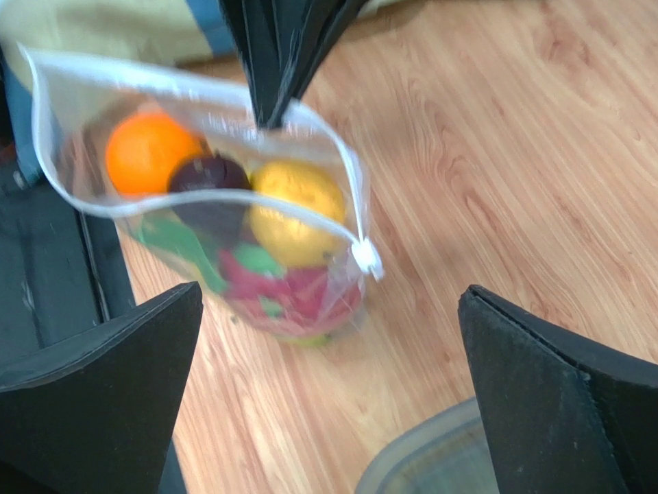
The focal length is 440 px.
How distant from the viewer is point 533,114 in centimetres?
49.1

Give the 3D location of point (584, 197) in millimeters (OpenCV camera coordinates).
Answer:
(264, -51, 453)

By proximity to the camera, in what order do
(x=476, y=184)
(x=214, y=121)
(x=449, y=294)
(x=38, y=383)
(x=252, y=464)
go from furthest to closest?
(x=476, y=184), (x=449, y=294), (x=252, y=464), (x=214, y=121), (x=38, y=383)

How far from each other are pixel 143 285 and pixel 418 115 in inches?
13.85

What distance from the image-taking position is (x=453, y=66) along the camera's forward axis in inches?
20.50

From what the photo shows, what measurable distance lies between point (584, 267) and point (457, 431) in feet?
0.66

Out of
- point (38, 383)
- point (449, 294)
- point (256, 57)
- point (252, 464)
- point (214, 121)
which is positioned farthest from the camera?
point (449, 294)

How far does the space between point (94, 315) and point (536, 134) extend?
0.51 m

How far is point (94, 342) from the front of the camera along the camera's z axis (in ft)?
0.31

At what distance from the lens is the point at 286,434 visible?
0.40 metres

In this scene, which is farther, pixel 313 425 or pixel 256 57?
pixel 313 425

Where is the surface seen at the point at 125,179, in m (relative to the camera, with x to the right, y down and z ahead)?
(-0.130, -0.043, 0.281)

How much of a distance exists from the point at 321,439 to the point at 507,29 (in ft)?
1.67

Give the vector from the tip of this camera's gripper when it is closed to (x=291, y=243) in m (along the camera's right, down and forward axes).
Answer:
(-0.020, -0.019, 0.100)

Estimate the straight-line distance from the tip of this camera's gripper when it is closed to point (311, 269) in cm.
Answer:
11.0

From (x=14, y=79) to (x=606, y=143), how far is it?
0.64 metres

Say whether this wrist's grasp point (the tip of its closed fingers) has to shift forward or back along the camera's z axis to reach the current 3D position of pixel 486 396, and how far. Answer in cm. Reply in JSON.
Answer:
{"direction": "back", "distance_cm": 2.6}

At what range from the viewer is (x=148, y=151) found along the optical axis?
10.87 inches

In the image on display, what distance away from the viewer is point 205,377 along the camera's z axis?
420 millimetres

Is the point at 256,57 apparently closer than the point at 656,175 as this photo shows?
Yes

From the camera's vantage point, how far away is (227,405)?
411 mm

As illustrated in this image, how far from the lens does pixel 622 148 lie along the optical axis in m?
0.47

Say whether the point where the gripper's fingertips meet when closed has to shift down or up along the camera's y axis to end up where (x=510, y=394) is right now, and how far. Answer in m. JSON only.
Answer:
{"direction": "down", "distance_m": 0.019}

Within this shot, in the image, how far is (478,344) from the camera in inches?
5.14

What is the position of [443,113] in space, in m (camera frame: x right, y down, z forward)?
(0.130, -0.151, 0.499)

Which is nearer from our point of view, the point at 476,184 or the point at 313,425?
the point at 313,425
